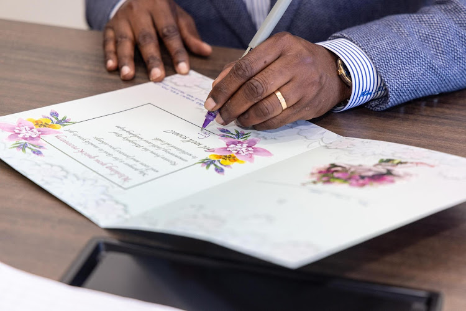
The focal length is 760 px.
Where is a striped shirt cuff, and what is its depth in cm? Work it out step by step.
Pixel: (358, 73)
Edge pixels: (340, 38), (370, 99)
Size in pixels = √((370 - 340)² + (99 - 38)²) = 68 px
True size ≈ 7.0 cm
Depth = focal length · true size / size in pixels = 760 · 7.0 / 68 = 78.2 cm
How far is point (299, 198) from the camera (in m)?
0.591
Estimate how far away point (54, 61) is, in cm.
86.9
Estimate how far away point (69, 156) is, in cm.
65.9
